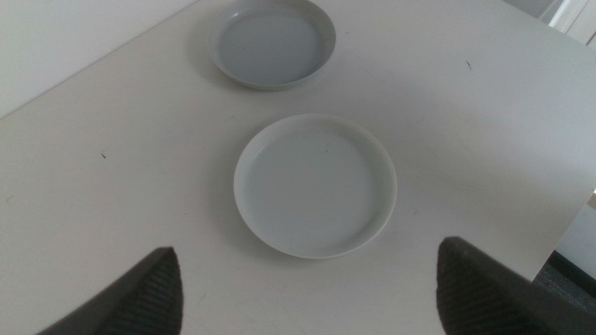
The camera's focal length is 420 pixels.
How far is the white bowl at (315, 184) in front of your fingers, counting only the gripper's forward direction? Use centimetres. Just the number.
37
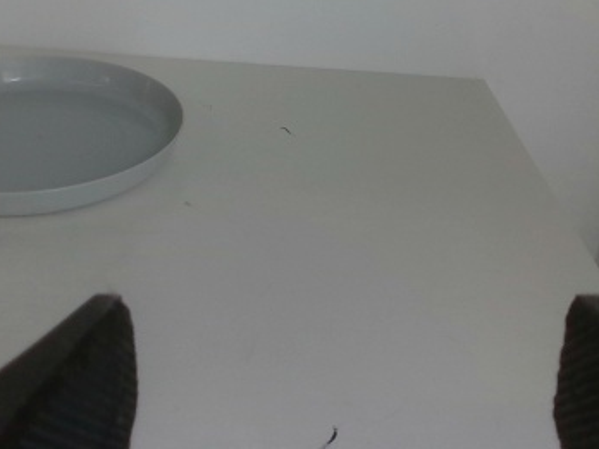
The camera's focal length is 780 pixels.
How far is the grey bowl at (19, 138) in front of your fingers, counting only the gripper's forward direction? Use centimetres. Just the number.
36
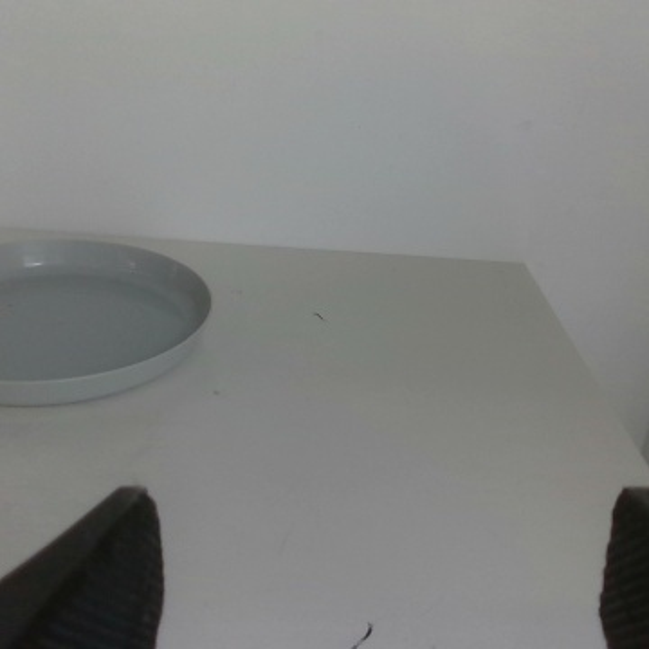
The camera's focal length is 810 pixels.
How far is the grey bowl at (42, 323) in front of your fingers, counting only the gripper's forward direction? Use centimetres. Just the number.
37
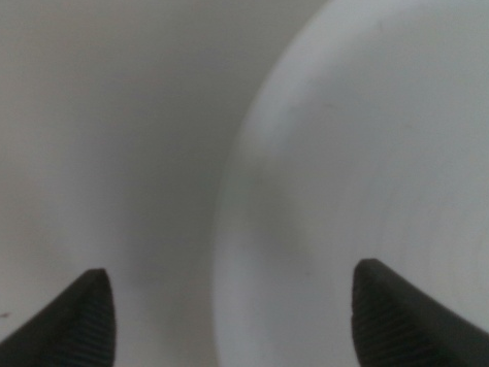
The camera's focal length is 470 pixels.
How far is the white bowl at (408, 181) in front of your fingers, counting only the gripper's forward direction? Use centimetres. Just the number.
3
